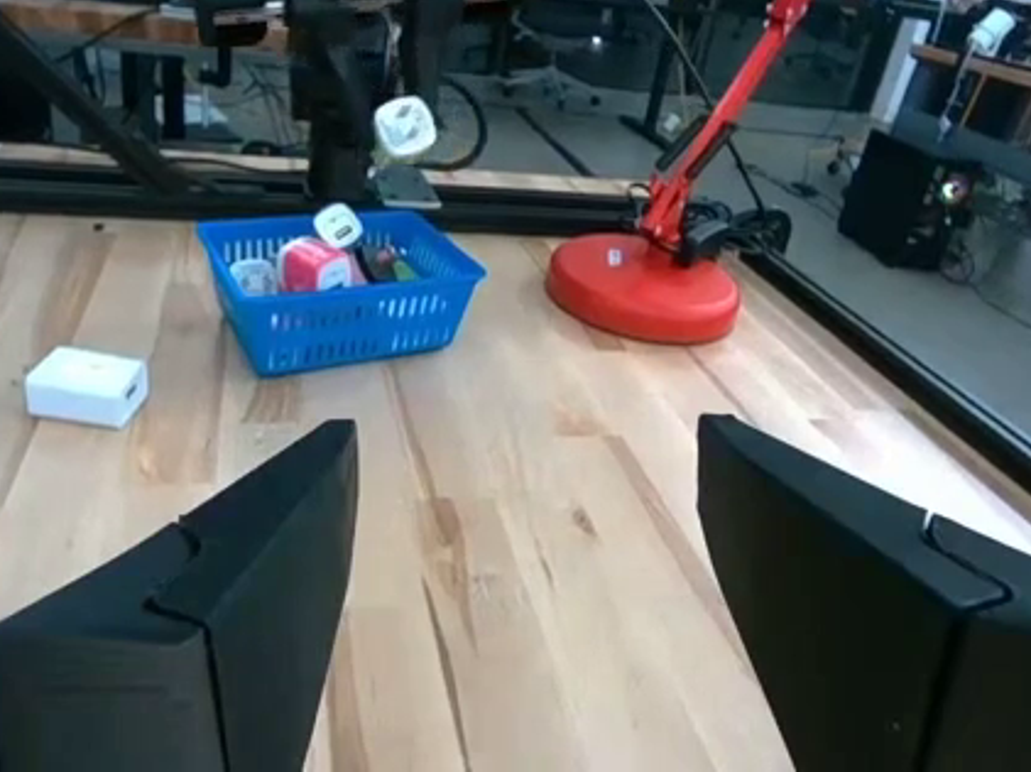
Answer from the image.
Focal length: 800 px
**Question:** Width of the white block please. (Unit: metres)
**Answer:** 0.036 metres

